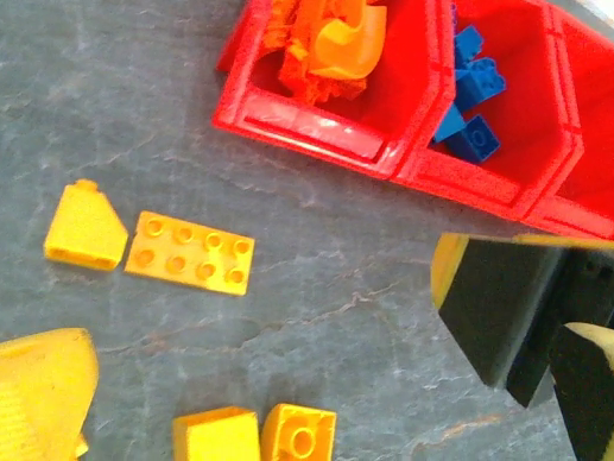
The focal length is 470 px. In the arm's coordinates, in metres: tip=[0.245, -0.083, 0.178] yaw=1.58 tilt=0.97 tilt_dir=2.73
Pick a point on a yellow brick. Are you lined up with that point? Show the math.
Yellow brick: pixel (182, 252)
Where the gripper would land if it went straight down: (149, 365)
Offset right in the image: about 0.008 m
Offset up in the image: about 0.055 m
Image right, in the arm's axes = (cos(yaw), sin(yaw)) = (cos(1.58), sin(1.58)) = (-0.009, 1.000)
Image up, in the arm's axes = (-sin(yaw), cos(yaw)) = (-1.000, -0.009)
Move = offset right * image right + offset up * image up = 0.008 * (-0.009, 1.000) + 0.055 * (-1.000, -0.009) = (-0.055, 0.008) m
Goal = tip + move = (0.245, -0.083) + (-0.055, 0.008) = (0.190, -0.075) m
Distance to move = sqrt((-0.055)^2 + 0.008^2) = 0.056 m
Lined up (within 0.02 m)? 0.056 >= 0.02, so no
